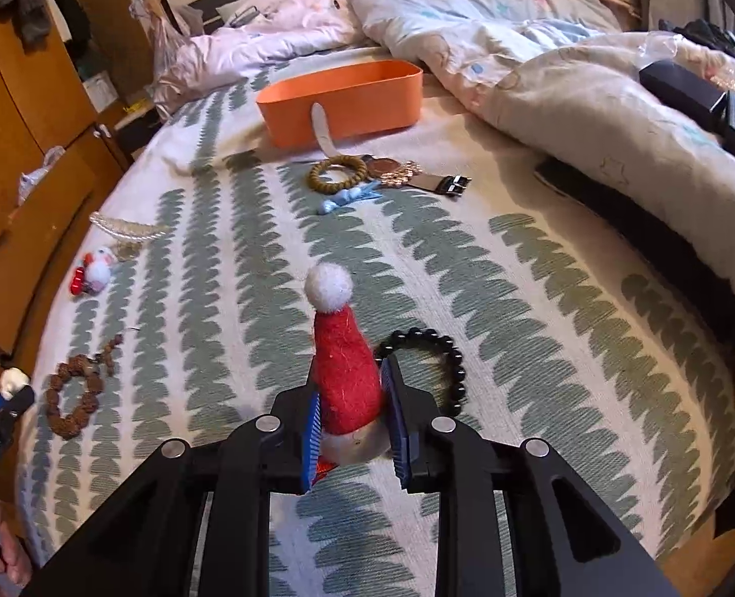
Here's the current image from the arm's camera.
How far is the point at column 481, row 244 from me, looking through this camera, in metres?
0.206 metres
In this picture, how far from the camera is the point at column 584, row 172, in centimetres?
21.5 centimetres
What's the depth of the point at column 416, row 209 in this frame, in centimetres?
23.4 centimetres
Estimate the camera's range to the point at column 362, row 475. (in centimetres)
14.4 centimetres
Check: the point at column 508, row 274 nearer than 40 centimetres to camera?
yes
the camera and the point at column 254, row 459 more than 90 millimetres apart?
no
